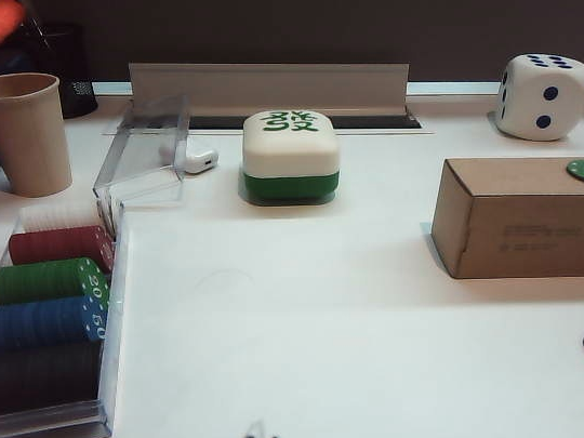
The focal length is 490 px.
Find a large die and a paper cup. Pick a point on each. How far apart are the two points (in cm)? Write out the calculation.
Large die: at (542, 94), depth ≈ 55.9 cm
Paper cup: at (18, 105), depth ≈ 40.3 cm
Offset across the image ≈ 50.5 cm
Depth offset = 55.9 - 40.3 = 15.6 cm
Distance = √(offset across the image² + depth offset²) = √(50.5² + 15.6²) = 52.9 cm
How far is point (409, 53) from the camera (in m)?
0.685
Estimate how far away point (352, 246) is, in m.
0.395
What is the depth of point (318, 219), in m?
0.431
